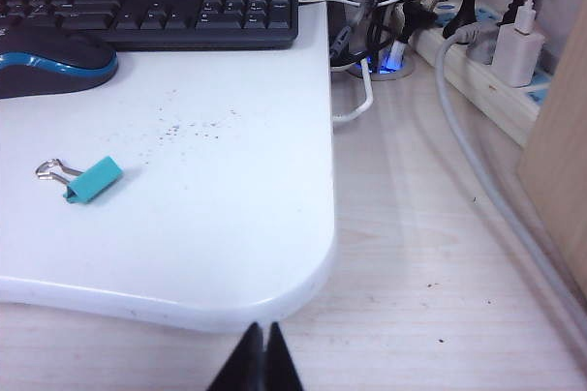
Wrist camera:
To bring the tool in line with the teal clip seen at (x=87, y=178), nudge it left.
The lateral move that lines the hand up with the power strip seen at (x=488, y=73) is 0.16 meters right.
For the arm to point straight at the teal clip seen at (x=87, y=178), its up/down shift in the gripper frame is 0.04 meters down.
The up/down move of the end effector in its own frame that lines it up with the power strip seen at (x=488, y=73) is 0.06 meters down.
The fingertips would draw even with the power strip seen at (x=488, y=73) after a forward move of 0.31 meters.
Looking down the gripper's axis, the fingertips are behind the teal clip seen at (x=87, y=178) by 0.12 meters.
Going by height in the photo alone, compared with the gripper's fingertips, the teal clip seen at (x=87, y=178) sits higher.
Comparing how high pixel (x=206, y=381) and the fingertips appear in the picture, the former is lower.
